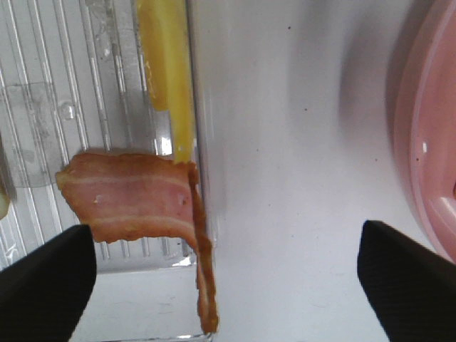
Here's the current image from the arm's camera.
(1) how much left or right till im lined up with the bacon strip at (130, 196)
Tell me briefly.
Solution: Best guess: 1.9 inches left.
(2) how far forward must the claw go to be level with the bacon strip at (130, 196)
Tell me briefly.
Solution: The bacon strip at (130, 196) is 2.3 inches ahead.
